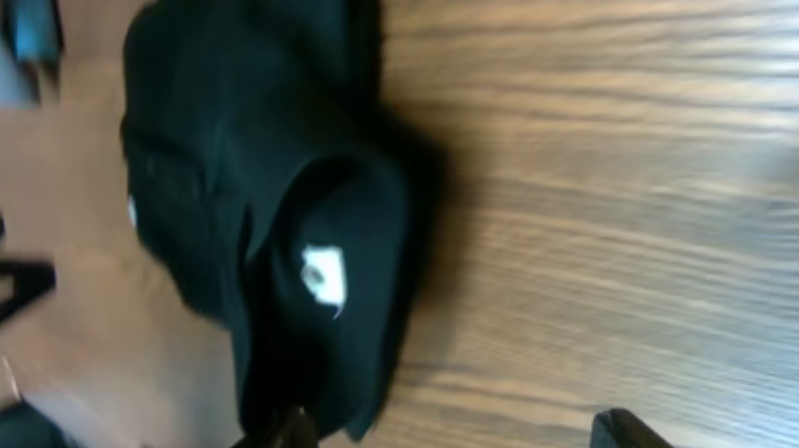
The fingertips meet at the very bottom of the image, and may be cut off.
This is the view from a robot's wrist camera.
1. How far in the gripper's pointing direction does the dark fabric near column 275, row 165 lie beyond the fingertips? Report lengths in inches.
6.6
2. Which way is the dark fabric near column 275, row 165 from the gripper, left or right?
left
